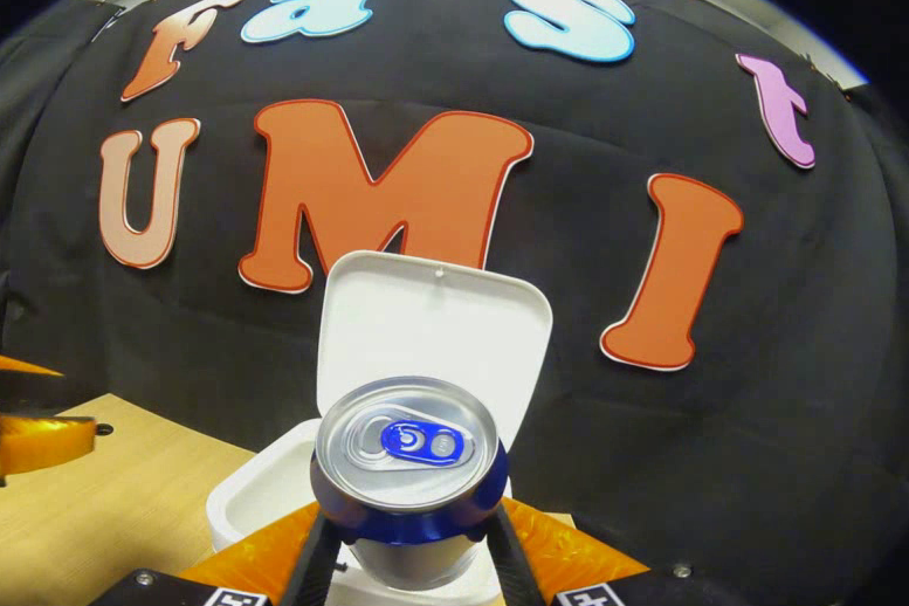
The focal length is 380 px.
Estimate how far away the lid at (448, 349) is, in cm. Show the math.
Actual size ≈ 18.2 cm
Opposite edges: (321, 327), (539, 366)
Apparent size = √((539 − 321)² + (366 − 327)²) = 221 px
Depth = focal length × actual size ÷ apparent size = 380 × 18.2 ÷ 221 = 31.3 cm
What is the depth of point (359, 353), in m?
0.31
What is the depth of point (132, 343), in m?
0.60
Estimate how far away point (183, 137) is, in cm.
40.5
